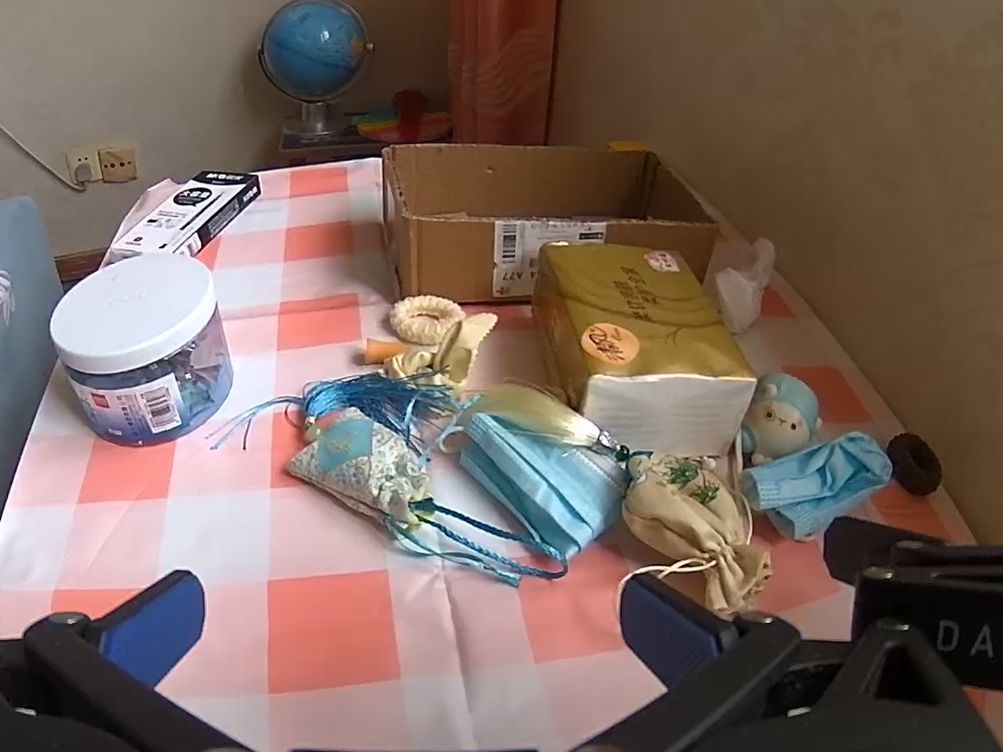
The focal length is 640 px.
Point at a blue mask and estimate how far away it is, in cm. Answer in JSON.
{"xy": [565, 494], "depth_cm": 28.7}
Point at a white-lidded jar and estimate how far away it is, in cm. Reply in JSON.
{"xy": [138, 336], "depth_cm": 30.6}
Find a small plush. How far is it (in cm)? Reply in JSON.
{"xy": [784, 413], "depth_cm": 30.5}
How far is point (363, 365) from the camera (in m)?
0.392
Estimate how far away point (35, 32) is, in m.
1.013
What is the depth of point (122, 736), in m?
0.065
